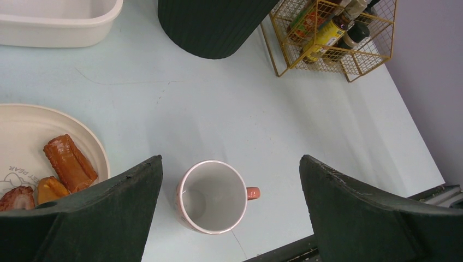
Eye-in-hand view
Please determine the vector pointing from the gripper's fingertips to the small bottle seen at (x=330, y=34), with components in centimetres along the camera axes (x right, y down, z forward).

(19.3, -21.0, 31.0)

